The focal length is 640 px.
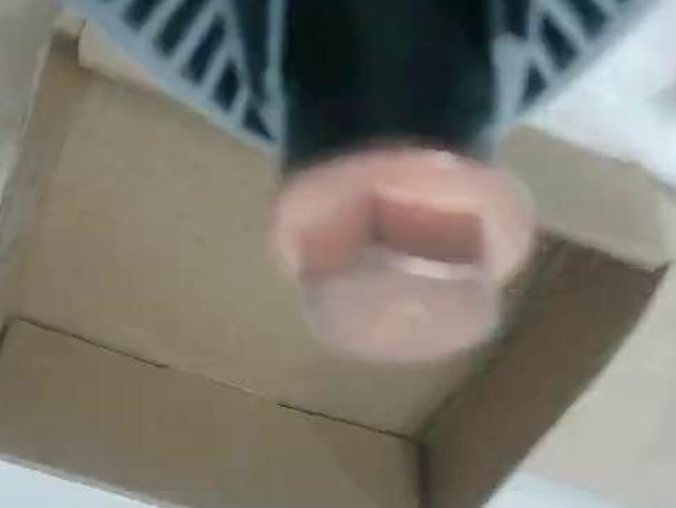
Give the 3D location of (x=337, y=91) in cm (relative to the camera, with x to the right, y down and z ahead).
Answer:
(0.0, -2.5, 9.9)

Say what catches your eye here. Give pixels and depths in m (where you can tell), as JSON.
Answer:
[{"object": "black sleeve", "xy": [390, 35], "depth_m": 0.101}, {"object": "open cardboard box", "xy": [222, 330]}]

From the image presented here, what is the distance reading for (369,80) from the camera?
9.8 cm

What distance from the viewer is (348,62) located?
10.0cm

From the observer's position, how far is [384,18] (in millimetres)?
102

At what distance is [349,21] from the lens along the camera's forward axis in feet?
0.34

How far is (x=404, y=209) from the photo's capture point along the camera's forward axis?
0.312ft

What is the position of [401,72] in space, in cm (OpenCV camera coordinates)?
(1.0, -2.8, 9.9)

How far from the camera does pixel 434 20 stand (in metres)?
0.10

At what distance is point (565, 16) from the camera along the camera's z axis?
98 mm

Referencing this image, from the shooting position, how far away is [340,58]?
10.1cm
